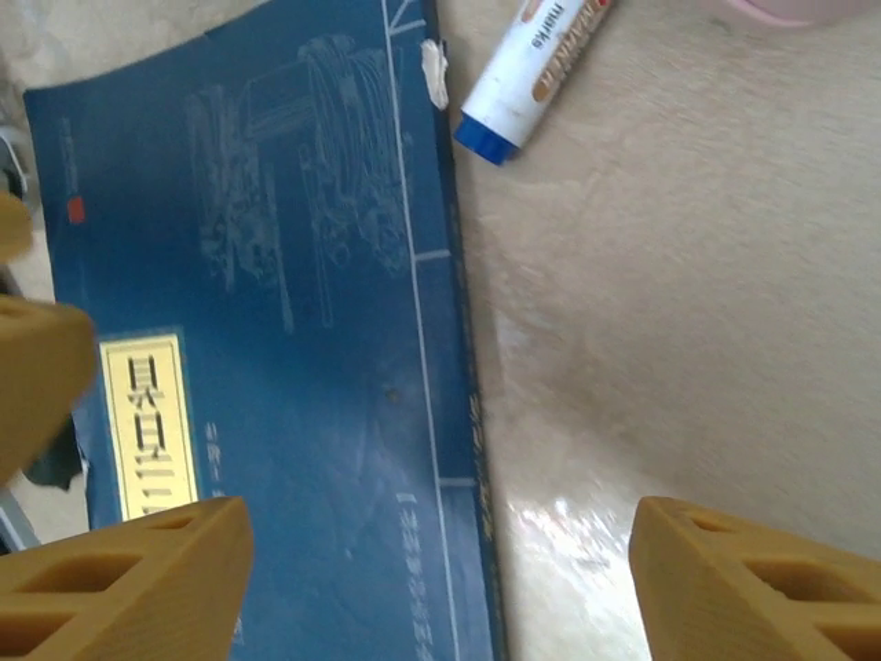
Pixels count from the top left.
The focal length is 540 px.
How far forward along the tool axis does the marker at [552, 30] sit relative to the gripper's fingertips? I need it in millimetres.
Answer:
Approx. 39 millimetres.
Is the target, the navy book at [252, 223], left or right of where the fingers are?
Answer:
Left.
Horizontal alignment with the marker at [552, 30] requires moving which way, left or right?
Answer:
Right.
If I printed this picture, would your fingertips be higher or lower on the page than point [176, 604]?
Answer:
Higher.
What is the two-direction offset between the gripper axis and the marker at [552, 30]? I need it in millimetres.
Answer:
Right: 18 millimetres, up: 79 millimetres.
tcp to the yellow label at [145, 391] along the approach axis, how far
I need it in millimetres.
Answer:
Approx. 57 millimetres.
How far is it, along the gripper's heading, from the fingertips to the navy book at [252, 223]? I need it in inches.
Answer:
Approx. 2.3 inches.
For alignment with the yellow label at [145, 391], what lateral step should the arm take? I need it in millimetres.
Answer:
Left: 84 millimetres.
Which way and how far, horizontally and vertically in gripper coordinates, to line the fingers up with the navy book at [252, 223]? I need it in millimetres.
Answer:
Left: 47 millimetres, up: 39 millimetres.
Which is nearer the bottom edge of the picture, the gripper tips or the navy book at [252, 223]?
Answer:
The gripper tips.
